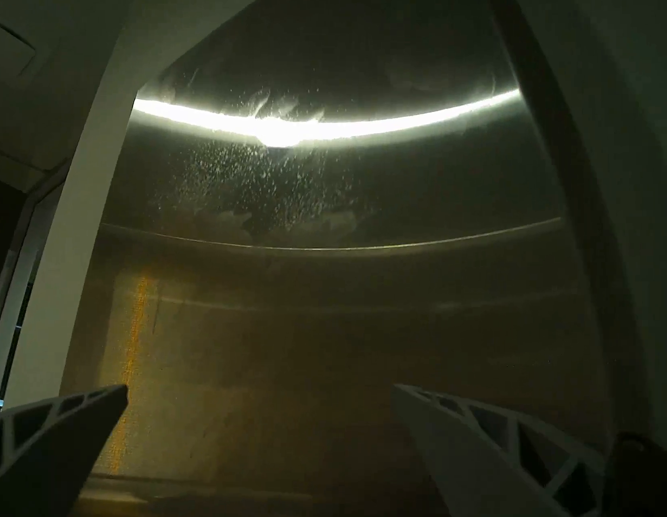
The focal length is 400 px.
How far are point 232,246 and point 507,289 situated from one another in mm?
129

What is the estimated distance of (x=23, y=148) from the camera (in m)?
1.490

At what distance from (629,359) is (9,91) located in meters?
2.003

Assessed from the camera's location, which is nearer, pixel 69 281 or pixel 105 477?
pixel 105 477

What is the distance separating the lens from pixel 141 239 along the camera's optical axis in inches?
9.83

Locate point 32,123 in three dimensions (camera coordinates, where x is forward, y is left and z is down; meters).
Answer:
(1.437, 1.268, -0.605)

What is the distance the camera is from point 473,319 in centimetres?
12.7

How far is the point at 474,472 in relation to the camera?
0.078 m

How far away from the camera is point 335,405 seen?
137mm

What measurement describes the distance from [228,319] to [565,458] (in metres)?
0.144

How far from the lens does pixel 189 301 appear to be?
19.9 centimetres

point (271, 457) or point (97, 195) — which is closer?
point (271, 457)

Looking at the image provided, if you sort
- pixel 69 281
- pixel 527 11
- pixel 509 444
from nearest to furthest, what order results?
1. pixel 509 444
2. pixel 527 11
3. pixel 69 281

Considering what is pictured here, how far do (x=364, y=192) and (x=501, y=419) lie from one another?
0.351 feet

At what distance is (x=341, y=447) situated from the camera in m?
0.129

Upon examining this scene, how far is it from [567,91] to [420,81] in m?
0.085

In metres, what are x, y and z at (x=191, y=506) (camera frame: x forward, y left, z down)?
(0.147, 0.057, 0.105)

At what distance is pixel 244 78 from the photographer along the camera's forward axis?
258mm

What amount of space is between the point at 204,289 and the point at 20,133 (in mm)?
1881

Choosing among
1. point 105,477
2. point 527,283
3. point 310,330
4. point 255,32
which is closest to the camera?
point 527,283

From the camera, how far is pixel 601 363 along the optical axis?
10.5 cm

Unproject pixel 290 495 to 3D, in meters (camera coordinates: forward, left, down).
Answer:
(0.130, 0.013, 0.084)

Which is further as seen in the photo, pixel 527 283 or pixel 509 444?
pixel 527 283
